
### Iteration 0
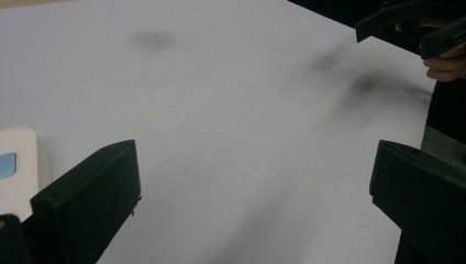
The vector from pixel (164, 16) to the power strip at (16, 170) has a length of 32 cm.

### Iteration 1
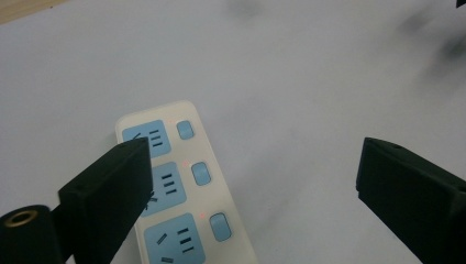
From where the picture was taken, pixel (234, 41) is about 31 cm away.
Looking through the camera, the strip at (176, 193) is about 18 cm away.
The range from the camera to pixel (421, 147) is 25 cm.
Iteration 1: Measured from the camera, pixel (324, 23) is 34 cm away.
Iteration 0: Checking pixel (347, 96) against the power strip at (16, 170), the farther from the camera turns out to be pixel (347, 96).
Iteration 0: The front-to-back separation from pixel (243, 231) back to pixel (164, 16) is 22 cm.
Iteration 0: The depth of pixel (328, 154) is 23 cm.
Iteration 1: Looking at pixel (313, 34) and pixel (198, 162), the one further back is pixel (313, 34).
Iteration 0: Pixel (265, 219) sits 17 cm from the camera.
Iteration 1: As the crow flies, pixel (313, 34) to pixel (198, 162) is 25 cm.
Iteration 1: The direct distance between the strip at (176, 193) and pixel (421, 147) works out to 25 cm.
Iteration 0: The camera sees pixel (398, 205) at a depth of 7 cm.
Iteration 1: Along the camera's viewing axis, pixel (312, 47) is 31 cm out.
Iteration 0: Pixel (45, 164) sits 15 cm from the camera.
